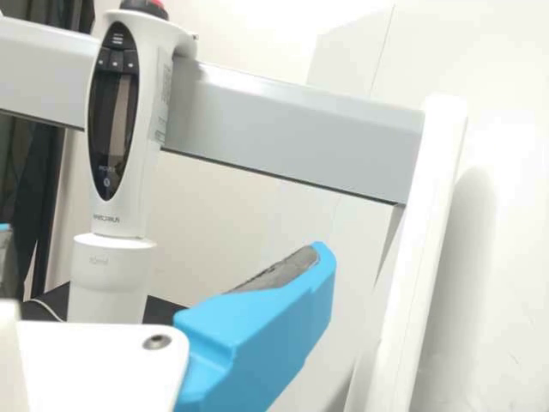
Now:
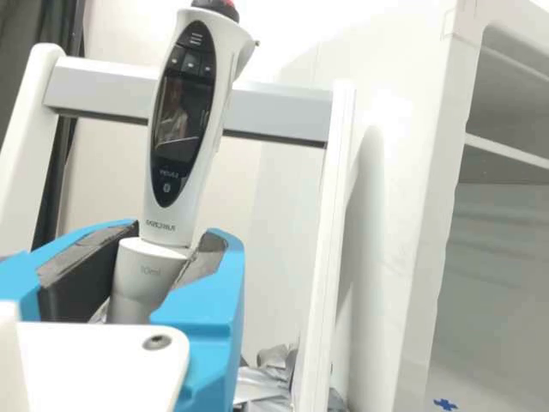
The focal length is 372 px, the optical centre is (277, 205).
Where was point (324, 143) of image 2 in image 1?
[400, 204]
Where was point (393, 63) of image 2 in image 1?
[537, 71]
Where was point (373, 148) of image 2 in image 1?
[474, 208]
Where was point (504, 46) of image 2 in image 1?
out of view
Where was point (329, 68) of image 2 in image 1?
[408, 48]
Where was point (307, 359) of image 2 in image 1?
out of view
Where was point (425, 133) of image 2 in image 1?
out of view
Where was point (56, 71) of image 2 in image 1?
out of view
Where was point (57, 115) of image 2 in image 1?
out of view
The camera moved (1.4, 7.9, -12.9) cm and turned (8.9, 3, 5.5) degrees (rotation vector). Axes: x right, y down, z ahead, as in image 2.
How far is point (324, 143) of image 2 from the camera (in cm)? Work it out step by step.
In image 1: (400, 204)
Lens distortion: small
Corrected for the turn = (400, 204) rotated by (-8.9, -3, -5.5) degrees = (382, 251)
Shift in y = 251 - 143 = 108 px
Pixels from centre = 251 - 205 = 46 px
Depth = (focal length × move down - pixels from centre × move ahead) / shift = (372 × 7.9 - 46 × (-12.9)) / 108 = (2938.8 - (-593.4)) / 108 = 3532.2 / 108 = 32.7 cm
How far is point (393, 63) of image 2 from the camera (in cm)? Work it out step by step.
In image 1: (537, 71)
Lens distortion: small
Corrected for the turn = (537, 71) rotated by (-8.9, -3, -5.5) degrees = (488, 115)
Shift in x = 488 - 393 = 95 px
Pixels from centre = 488 - 277 = 211 px
Depth = (focal length × move right - pixels from centre × move ahead) / shift = (372 × 1.4 - 211 × (-12.9)) / 95 = (520.8 - (-2721.9)) / 95 = 3242.7 / 95 = 34.1 cm
